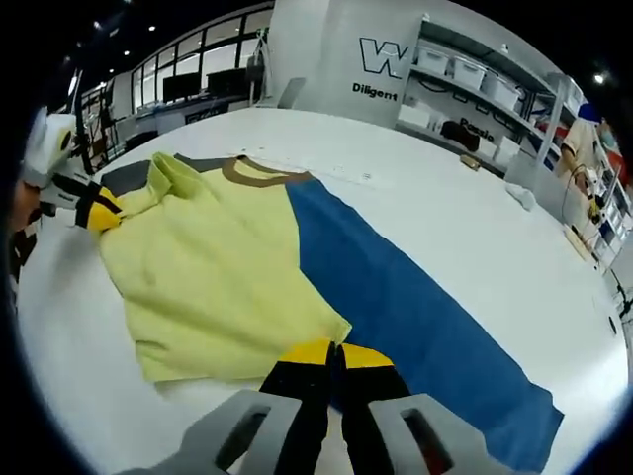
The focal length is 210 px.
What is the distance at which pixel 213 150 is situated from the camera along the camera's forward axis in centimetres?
33.5

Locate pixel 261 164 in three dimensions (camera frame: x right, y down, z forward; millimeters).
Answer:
(-104, -129, 294)

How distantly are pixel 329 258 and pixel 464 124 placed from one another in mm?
2546

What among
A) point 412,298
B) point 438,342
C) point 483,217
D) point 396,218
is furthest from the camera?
point 483,217

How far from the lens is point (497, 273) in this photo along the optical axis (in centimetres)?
19.3

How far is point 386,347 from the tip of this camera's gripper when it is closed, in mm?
29

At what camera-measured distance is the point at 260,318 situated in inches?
4.76

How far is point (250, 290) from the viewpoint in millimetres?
132

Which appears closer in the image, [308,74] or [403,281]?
[403,281]

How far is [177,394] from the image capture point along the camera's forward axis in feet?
0.248

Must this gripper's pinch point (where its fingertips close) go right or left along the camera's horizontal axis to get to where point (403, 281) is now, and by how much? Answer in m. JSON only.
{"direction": "right", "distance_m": 0.051}

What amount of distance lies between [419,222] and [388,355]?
0.568ft

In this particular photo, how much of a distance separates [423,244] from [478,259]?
0.081 meters

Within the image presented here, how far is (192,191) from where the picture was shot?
194mm

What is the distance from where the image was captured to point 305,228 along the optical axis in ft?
0.634

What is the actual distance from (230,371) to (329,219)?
0.162 m

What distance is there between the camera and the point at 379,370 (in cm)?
7.9

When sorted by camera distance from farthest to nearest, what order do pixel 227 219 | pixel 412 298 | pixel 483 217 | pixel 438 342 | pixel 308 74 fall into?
pixel 308 74, pixel 483 217, pixel 227 219, pixel 412 298, pixel 438 342

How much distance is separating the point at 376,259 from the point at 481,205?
32.5 centimetres

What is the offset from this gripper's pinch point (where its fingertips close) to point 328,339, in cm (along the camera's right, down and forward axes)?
(-1.1, -0.6, -2.2)

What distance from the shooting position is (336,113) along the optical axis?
2111 millimetres

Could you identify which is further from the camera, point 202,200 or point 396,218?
point 396,218

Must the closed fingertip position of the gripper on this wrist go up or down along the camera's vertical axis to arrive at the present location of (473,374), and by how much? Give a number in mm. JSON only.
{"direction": "down", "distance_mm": 40}

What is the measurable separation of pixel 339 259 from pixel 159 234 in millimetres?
170

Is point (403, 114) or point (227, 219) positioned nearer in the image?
point (227, 219)

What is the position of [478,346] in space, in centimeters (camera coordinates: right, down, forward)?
(12.3, 8.1, 12.5)

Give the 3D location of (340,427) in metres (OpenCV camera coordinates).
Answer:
(0.007, 0.099, 0.084)
